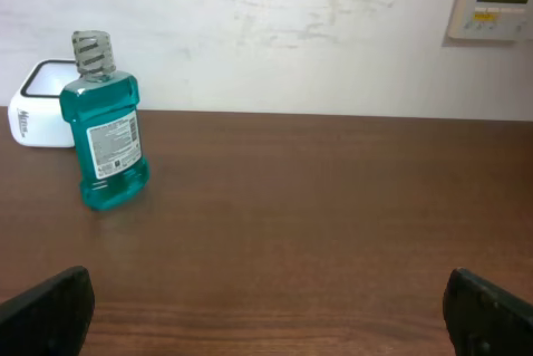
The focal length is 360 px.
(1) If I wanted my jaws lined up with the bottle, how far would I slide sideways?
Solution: 0.157 m to the left
